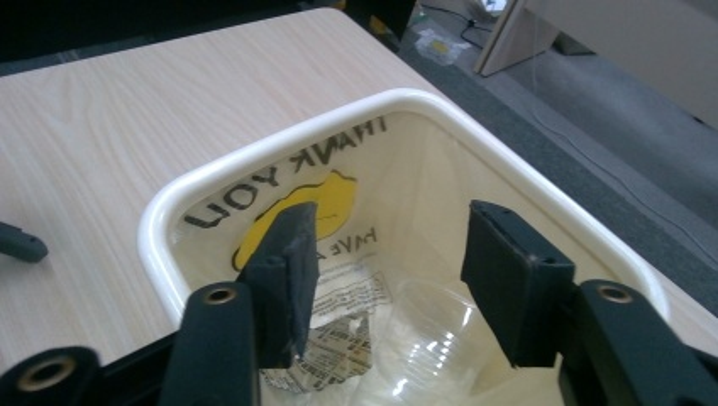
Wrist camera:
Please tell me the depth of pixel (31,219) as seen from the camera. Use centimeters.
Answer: ~26.4 cm.
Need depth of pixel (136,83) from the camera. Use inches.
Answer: ~14.1 in.
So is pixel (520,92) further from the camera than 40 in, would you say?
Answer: Yes.
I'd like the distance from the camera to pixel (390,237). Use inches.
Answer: ~10.6 in.
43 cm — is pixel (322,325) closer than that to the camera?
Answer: Yes.
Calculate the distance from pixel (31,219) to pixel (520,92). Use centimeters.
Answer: ~174.0 cm.
